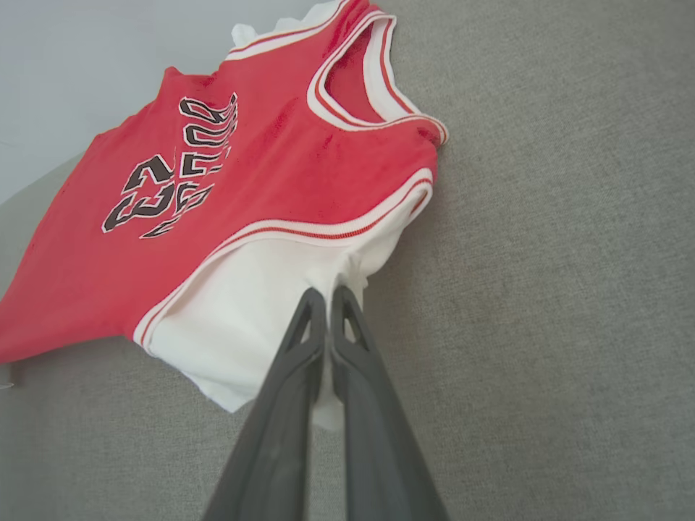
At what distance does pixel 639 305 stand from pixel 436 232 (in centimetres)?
9.0

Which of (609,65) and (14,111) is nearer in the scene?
(609,65)

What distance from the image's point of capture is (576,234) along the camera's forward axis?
162 millimetres

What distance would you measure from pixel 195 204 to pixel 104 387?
5.50 inches

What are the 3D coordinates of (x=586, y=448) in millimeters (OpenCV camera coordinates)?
(93, 73, 137)

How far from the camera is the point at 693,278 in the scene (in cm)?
14.1

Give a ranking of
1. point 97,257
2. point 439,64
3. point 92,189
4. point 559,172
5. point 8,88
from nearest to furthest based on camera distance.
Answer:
point 559,172, point 439,64, point 97,257, point 92,189, point 8,88

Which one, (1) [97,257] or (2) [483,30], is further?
(1) [97,257]

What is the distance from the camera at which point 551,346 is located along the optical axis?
5.98 inches

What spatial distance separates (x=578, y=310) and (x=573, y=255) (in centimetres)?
2.5

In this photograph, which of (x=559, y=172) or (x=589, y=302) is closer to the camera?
(x=589, y=302)

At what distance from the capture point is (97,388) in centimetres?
23.8

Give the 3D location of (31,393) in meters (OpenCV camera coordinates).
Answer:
(-0.247, 0.104, 0.264)

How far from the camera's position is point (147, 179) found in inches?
11.75

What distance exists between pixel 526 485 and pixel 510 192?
0.131 m

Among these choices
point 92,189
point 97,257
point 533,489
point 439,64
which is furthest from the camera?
point 92,189

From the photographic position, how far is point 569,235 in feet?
0.535

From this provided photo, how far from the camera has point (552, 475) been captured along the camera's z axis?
5.47 inches

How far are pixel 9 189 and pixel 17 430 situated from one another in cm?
69.6

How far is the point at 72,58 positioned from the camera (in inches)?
19.64

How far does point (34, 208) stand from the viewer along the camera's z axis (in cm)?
41.4

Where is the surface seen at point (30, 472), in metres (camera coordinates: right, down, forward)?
(-0.230, 0.155, 0.241)

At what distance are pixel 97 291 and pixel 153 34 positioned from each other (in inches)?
16.99
